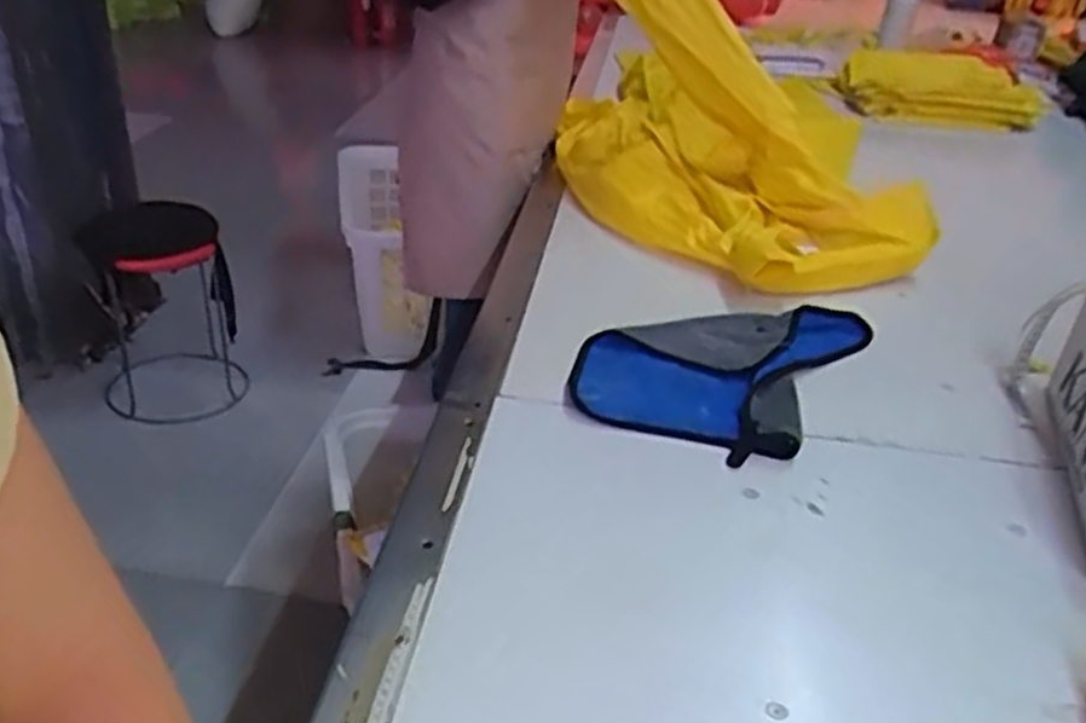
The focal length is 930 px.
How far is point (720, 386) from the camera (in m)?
0.955
